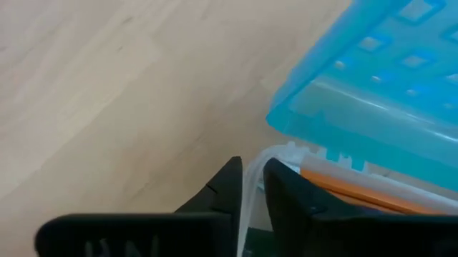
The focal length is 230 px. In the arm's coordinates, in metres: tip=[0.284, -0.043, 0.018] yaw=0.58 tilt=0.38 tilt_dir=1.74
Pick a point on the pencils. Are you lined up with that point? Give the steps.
Pencils: at (358, 192)
Where the gripper would land: (243, 164)
Gap right in the picture ≈ 0.065 m
Gap up in the picture ≈ -0.016 m
Picture right, in the arm's axes = (cos(yaw), sin(yaw)) = (cos(0.58), sin(0.58)) = (0.836, 0.548)
Picture up, in the arm's axes = (-sin(yaw), cos(yaw)) = (-0.548, 0.836)
Move = gap right × picture right + gap up × picture up = 0.065 × (0.836, 0.548) + (-0.016) × (-0.548, 0.836) = (0.063, 0.022) m
New position = tip + move = (0.284, -0.043) + (0.063, 0.022) = (0.347, -0.021) m
Length of the move = √(0.063² + 0.022²) = 0.067 m
Lined up (within 0.02 m)? 0.067 ≥ 0.02, so no
